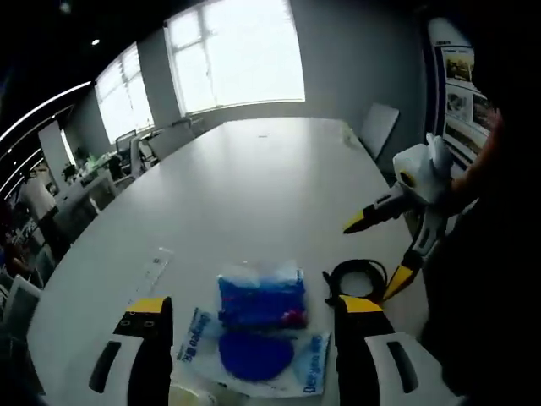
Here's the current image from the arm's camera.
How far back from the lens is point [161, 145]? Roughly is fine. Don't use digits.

Four feet

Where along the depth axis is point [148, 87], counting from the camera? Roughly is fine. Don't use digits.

Six feet

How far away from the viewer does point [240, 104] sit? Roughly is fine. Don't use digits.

Seven feet

